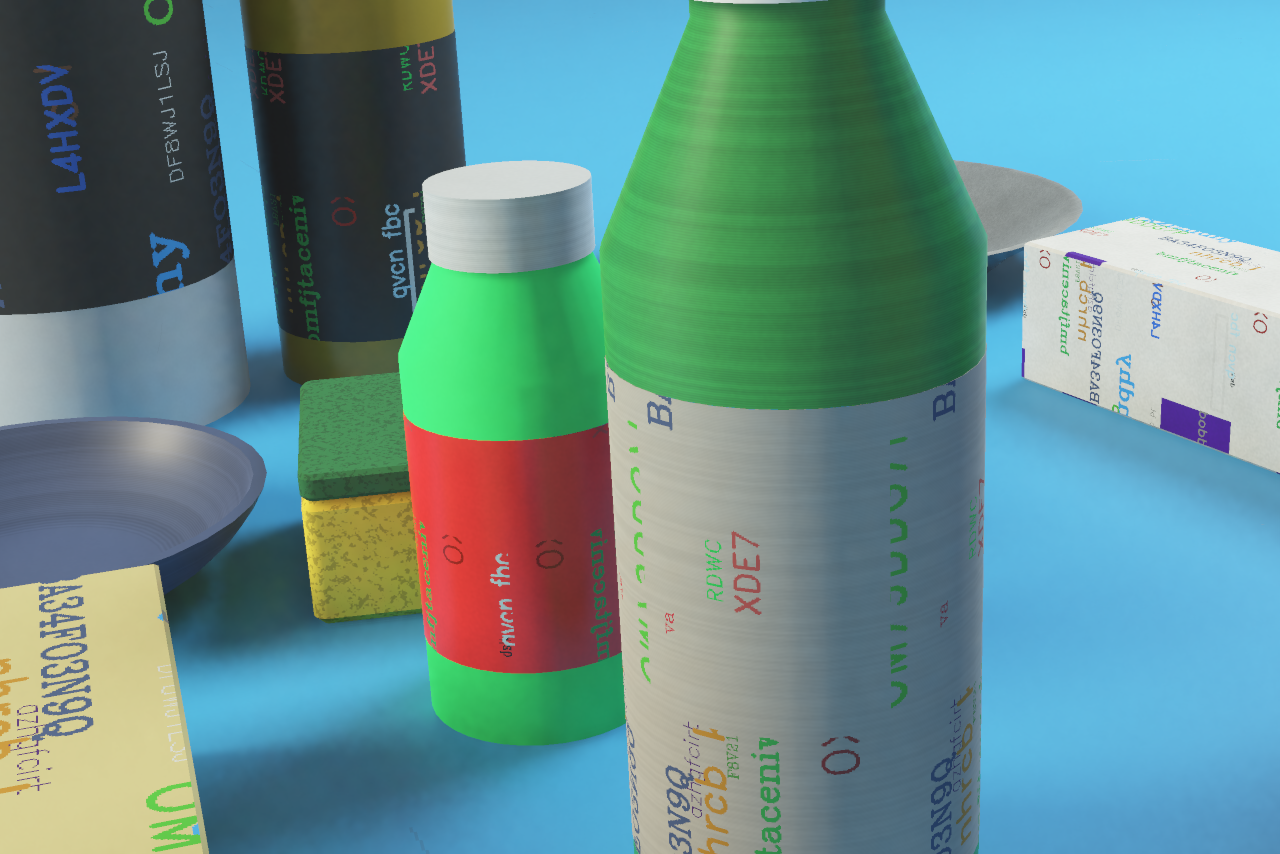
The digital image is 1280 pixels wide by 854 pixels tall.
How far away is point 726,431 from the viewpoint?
0.817 ft

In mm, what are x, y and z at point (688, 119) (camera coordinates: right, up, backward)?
(6, 40, -248)

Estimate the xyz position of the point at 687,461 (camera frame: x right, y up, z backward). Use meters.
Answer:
(0.006, -0.005, -0.254)

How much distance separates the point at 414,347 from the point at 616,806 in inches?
3.47

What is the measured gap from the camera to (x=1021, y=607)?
0.398 meters

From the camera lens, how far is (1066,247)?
51.0cm

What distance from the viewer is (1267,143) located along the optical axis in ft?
2.595

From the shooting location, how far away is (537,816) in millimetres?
331

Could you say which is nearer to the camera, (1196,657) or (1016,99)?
(1196,657)

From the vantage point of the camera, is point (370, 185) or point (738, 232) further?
point (370, 185)

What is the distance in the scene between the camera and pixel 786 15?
24.2cm

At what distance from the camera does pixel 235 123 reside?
94.4 cm

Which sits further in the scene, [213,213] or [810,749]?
[213,213]

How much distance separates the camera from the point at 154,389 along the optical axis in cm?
51.4

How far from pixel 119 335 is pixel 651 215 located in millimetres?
289

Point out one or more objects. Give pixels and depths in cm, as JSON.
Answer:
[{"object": "bottle", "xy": [514, 458], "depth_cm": 33.4}]

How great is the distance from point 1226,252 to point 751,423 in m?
0.290

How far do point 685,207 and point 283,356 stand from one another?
0.338 meters
